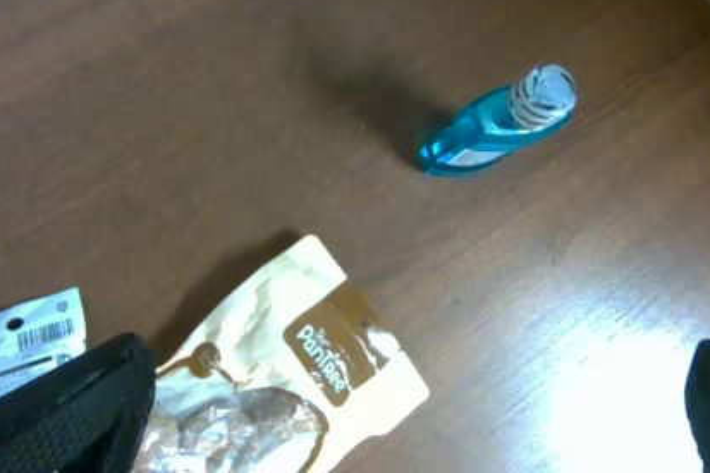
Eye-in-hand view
Consider the cream packet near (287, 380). Is the barcode to its right or its left in the image? Answer in JSON.

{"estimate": "left"}

If a person nudged the blue bottle into line with the gripper, toward which side of the image would they nudge it? Answer in JSON.

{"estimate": "left"}

If the camera-carrying gripper advances 53 cm, do the fingertips stop short of the point even with the cream packet? Answer in JSON.

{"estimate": false}

Which way does the barcode have to go in the picture to reach the blue bottle? Up or down? Answer in JSON.

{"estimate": "up"}

For moving the blue bottle to the cream packet, state the direction in the image: up or down. Answer in JSON.

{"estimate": "down"}

